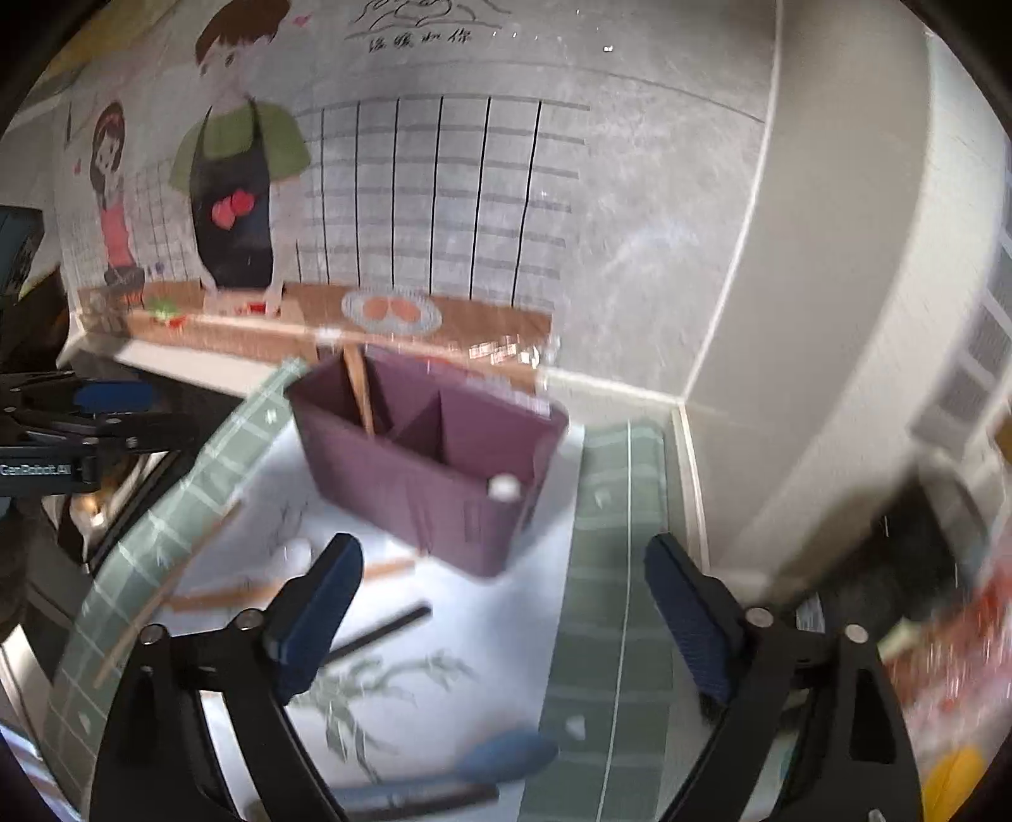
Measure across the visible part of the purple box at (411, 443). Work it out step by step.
Physical span ≈ 12.9 cm
Opposite edges: (379, 525), (443, 366)
Apparent span = sqrt((443 - 379)^2 + (525 - 366)^2) = 171 px
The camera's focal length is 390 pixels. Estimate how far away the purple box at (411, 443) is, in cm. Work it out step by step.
Distance = focal length * physical span / apparent span = 390 * 12.9 / 171 = 29.4 cm
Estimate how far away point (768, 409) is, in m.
0.20
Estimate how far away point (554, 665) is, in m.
0.23
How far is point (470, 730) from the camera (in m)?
0.19
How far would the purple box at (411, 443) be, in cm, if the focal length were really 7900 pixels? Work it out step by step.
Distance = focal length * physical span / apparent span = 7900 * 12.9 / 171 = 596.0 cm
